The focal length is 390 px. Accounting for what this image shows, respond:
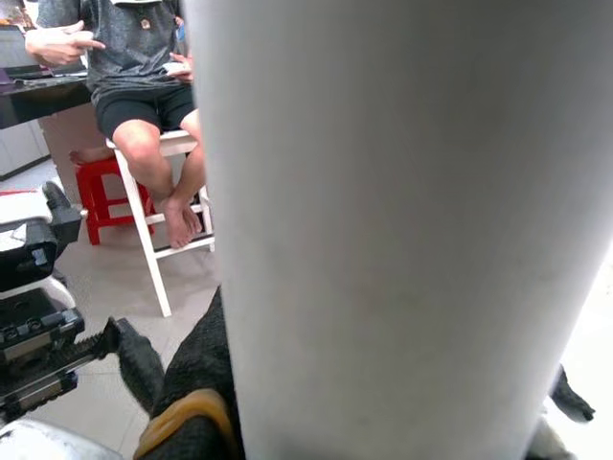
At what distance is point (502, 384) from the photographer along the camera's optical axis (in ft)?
0.203

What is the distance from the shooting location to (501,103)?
4.6cm

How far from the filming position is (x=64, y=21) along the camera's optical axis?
3.484ft

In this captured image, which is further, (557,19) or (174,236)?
(174,236)

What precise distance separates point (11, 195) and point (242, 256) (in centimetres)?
17.0

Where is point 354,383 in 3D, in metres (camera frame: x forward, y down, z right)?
(0.063, 0.026, 0.008)

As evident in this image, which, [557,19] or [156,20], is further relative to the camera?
[156,20]

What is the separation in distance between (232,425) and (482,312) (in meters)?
0.044

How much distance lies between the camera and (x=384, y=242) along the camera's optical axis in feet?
0.176

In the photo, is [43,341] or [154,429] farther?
[43,341]

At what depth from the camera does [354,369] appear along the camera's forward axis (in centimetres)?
6.2

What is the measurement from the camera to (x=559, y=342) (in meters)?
0.064

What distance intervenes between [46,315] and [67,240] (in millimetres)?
38

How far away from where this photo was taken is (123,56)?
1143 mm

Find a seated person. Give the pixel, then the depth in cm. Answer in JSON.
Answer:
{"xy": [145, 85], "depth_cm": 115.9}

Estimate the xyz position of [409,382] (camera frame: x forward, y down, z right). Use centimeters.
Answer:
(6.1, 2.5, 1.6)

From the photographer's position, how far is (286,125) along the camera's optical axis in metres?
0.051

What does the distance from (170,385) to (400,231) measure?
4.7 centimetres
